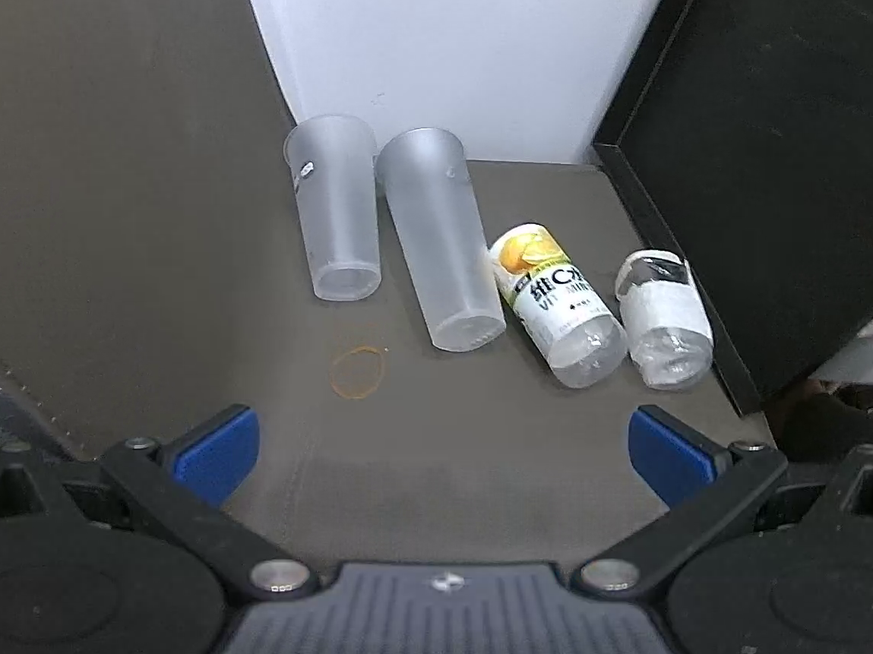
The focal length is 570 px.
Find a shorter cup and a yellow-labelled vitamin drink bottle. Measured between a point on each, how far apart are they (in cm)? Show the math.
Shorter cup: at (333, 210), depth ≈ 44.1 cm
Yellow-labelled vitamin drink bottle: at (553, 304), depth ≈ 40.6 cm
Gap in the image plane ≈ 18.2 cm
Depth gap = 44.1 - 40.6 = 3.5 cm
Total distance = √(gap in the image plane² + depth gap²) = √(18.2² + 3.5²) = 18.5 cm
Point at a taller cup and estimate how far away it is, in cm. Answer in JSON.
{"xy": [441, 239], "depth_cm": 44.2}
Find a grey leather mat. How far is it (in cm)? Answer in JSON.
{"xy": [452, 475], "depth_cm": 35.9}
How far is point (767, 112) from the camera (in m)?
0.394
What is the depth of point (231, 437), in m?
0.113
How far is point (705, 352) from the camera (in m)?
0.395
